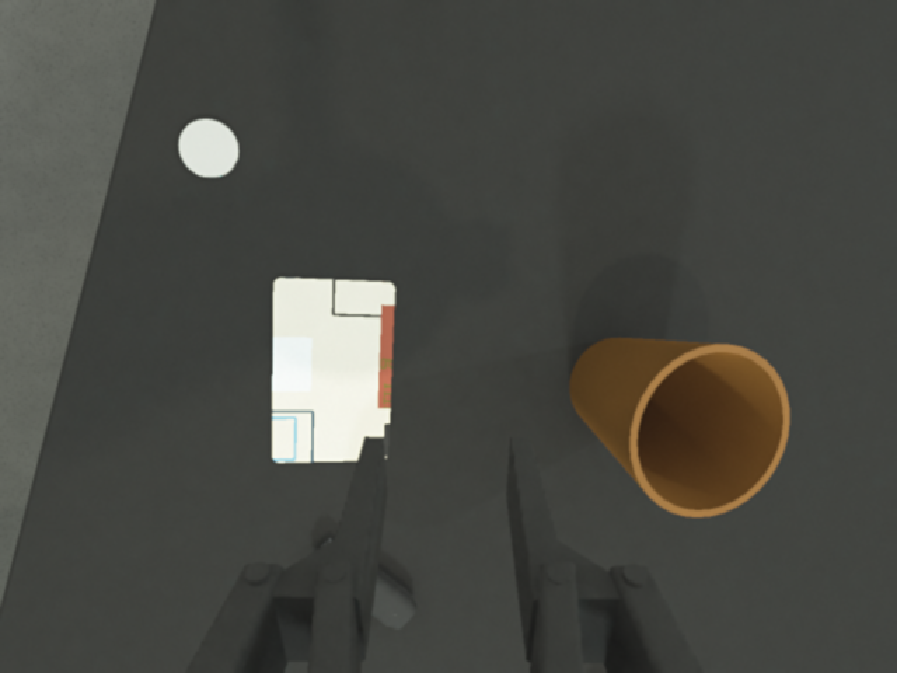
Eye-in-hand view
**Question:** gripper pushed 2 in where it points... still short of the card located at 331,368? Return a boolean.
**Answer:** True

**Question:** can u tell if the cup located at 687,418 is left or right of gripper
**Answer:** right

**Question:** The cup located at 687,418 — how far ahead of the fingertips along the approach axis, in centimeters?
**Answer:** 10.0

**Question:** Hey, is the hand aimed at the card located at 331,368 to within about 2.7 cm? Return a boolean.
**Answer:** False

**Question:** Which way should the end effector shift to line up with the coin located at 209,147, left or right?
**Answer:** left

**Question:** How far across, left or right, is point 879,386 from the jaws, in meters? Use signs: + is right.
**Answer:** +0.251

